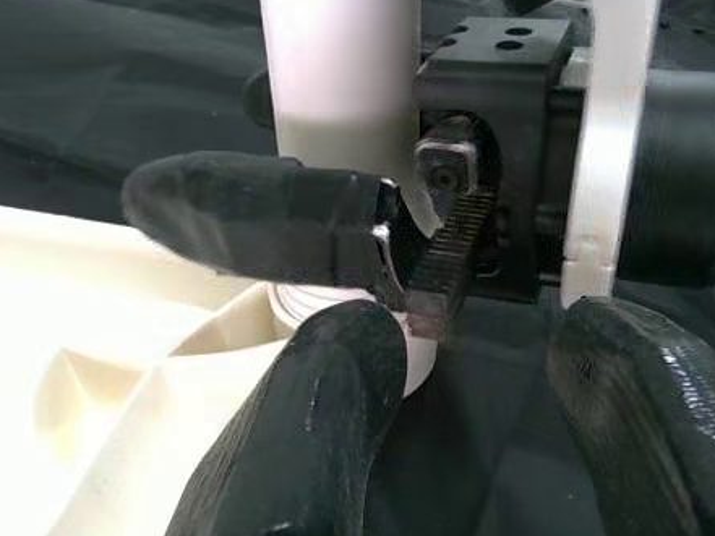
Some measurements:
1. Give the depth of the surface at (600, 86) relative to the camera.
11.0cm.
2. Give the depth of the surface at (480, 418) relative to the camera.
24.4cm.
3. Give the depth of the surface at (359, 242) relative to the camera.
12.4cm.
4. Give the depth of the surface at (565, 62) relative to the camera.
13.3cm.
